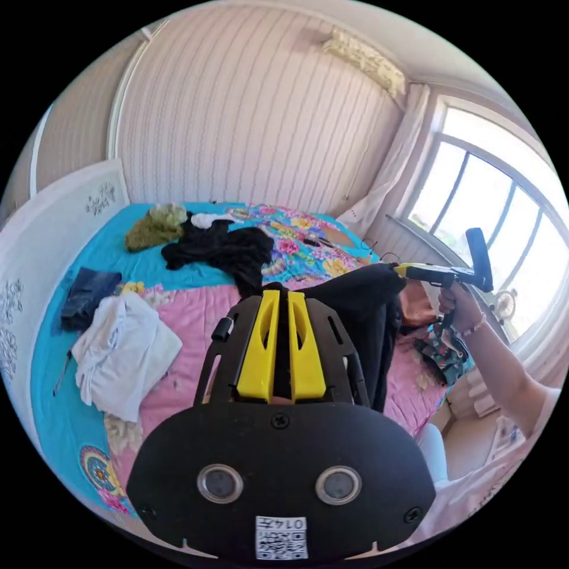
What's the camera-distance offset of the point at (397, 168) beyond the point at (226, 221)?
Approximately 30 cm
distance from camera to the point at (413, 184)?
Approximately 140 cm
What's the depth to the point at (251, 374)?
Approximately 7 cm
